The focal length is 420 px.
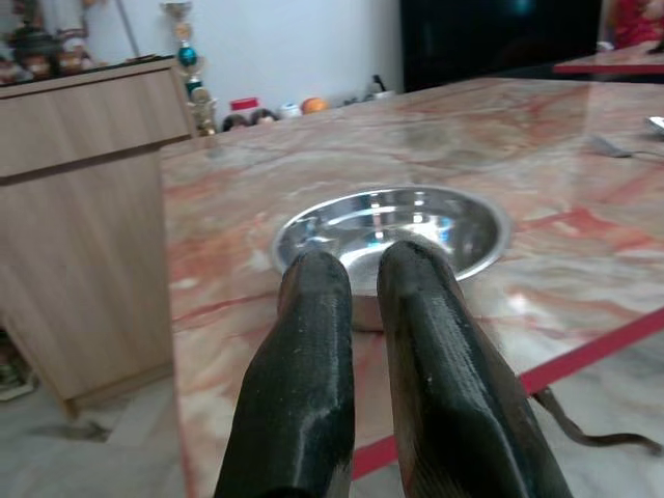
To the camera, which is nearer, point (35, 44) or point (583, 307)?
point (583, 307)

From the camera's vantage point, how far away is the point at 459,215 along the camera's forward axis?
298 millimetres

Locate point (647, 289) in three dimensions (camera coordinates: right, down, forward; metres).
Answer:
(0.195, 0.026, 0.260)

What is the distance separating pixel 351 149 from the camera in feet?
2.156

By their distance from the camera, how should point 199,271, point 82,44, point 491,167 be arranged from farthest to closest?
point 82,44
point 491,167
point 199,271

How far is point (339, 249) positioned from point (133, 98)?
85.3 cm

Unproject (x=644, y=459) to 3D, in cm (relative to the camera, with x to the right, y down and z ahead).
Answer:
(66.1, 44.8, 89.1)

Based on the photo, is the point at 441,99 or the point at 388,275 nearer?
the point at 388,275

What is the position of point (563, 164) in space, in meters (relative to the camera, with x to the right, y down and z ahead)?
(0.255, -0.094, 0.464)

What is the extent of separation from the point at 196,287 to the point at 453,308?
1.003ft

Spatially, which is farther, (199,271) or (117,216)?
(117,216)

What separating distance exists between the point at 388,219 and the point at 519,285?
10.3 centimetres

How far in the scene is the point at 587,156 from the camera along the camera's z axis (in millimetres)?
476

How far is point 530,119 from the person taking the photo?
2.154 ft

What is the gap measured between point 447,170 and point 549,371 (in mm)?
320

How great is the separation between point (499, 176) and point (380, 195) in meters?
0.201

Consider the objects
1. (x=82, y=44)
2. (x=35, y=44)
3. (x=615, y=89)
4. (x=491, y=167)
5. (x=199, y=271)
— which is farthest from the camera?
(x=82, y=44)

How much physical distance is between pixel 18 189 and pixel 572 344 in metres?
1.104

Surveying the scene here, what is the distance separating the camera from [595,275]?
0.280 metres

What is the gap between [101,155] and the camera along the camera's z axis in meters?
0.967

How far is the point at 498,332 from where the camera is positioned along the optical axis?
245 millimetres

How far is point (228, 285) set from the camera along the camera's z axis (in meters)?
0.339

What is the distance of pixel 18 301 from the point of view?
1027mm
